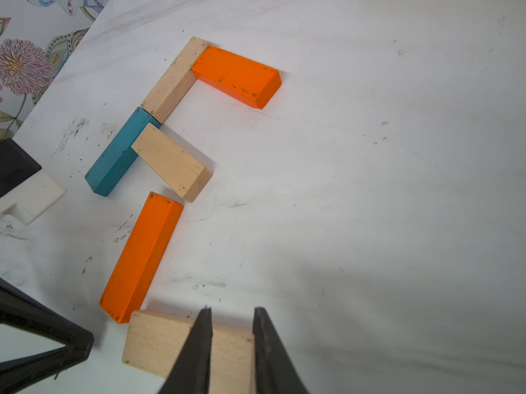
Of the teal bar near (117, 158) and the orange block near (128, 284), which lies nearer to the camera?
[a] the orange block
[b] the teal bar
a
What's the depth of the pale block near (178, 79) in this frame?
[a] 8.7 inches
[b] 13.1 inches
a
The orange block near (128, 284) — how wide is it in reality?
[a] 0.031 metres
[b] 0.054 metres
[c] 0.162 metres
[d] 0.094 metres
a
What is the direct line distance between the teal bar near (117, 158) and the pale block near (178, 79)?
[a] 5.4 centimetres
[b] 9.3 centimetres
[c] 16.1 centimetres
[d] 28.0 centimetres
b
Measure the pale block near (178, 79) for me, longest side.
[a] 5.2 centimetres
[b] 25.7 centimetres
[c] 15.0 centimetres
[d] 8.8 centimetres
d
